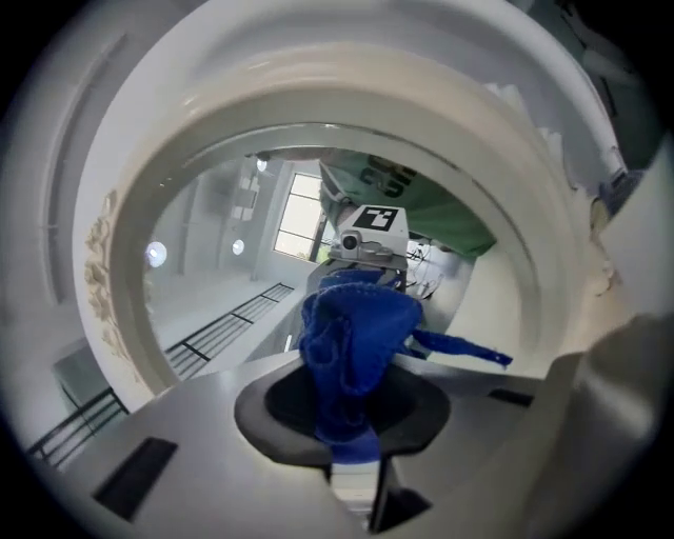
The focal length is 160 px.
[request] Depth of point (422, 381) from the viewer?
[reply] 56 millimetres.
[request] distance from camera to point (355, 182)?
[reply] 431 millimetres.
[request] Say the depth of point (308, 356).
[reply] 78 millimetres.
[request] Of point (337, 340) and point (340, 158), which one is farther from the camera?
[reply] Point (340, 158).
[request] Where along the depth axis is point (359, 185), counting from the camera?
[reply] 433 millimetres.
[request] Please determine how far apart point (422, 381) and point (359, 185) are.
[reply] 479 millimetres.
